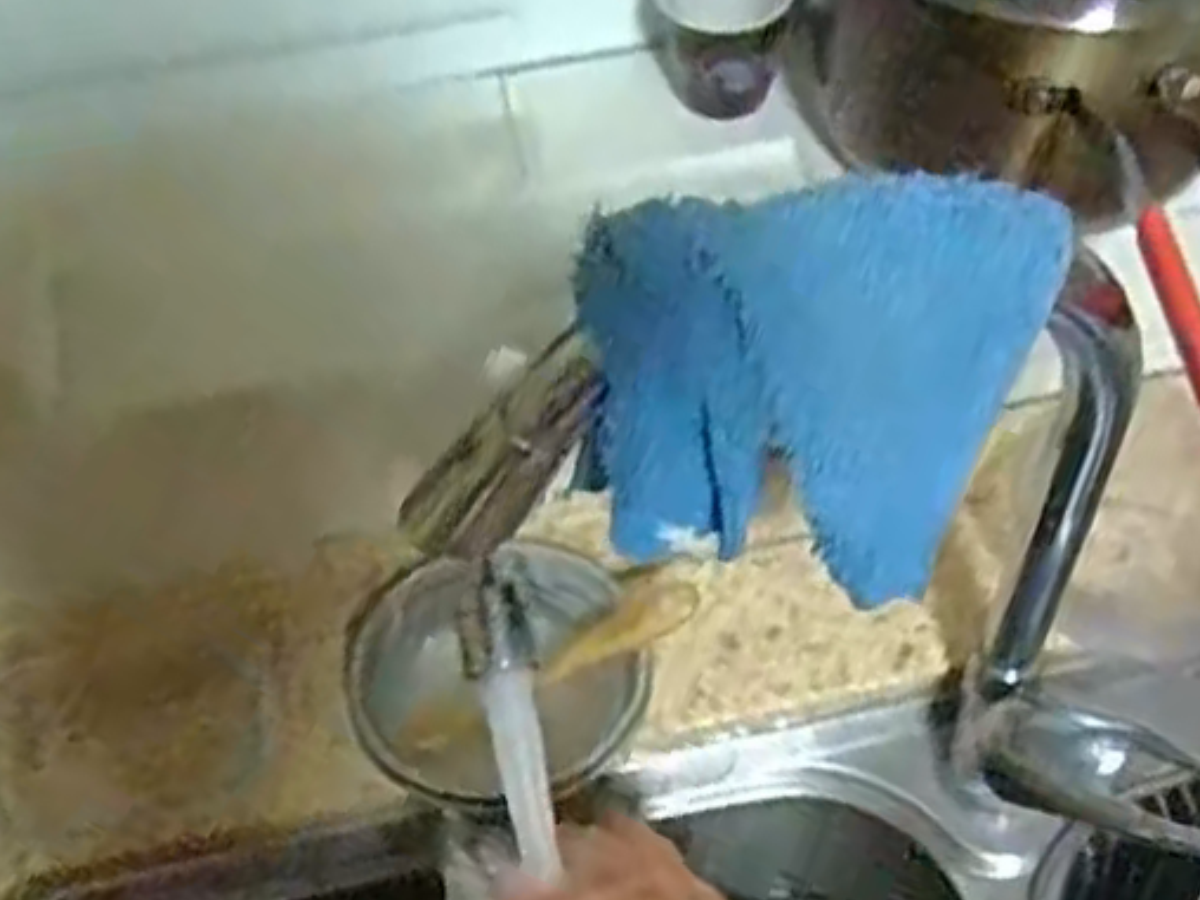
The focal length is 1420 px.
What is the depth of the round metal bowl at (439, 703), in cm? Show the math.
Edges: (344, 674), (653, 674)
Real size ≈ 12.7 cm
Size in the image = 653 - 344 = 309 px
Depth = focal length × real size / size in the image = 1420 × 12.7 / 309 = 58.4 cm
